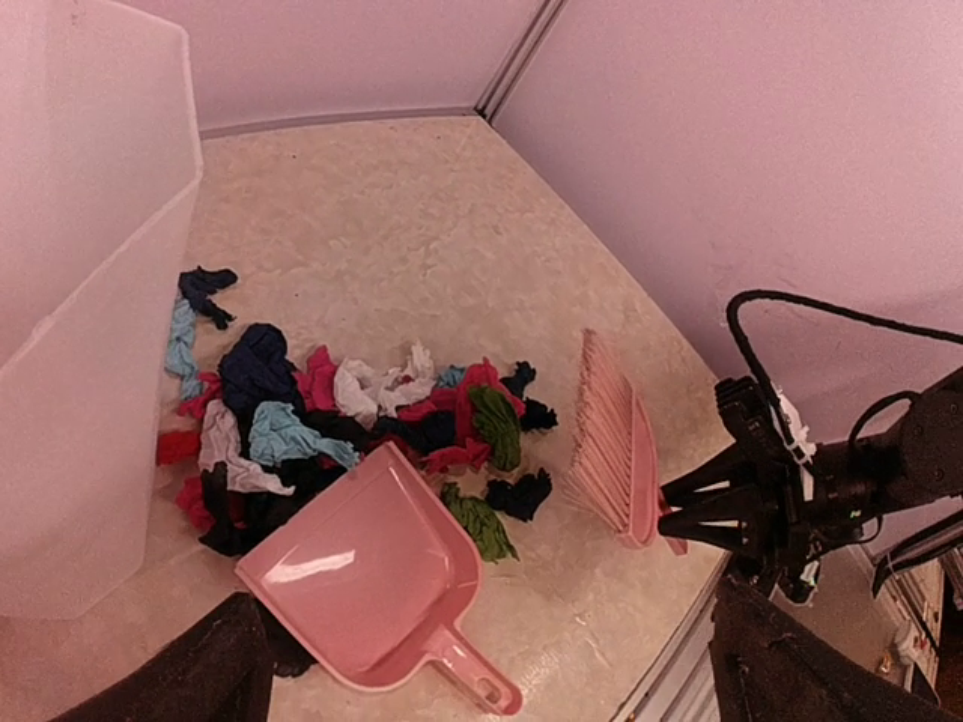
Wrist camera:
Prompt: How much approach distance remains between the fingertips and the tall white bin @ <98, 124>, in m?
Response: That'd be 0.122m.

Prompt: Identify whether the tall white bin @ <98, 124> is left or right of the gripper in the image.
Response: Easy: left.

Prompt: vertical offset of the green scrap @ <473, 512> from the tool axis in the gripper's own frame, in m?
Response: The gripper should go 0.194m down.

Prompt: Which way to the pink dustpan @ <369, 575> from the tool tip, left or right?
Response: That's left.

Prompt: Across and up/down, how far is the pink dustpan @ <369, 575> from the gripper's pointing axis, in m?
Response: Go 0.078m to the left and 0.193m down.

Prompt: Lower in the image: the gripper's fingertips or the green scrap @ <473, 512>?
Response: The gripper's fingertips are lower in the image.

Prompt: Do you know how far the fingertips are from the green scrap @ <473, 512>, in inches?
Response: Estimated at 12.4in.

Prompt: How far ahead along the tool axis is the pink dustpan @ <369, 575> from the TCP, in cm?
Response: That'd be 17.8cm.

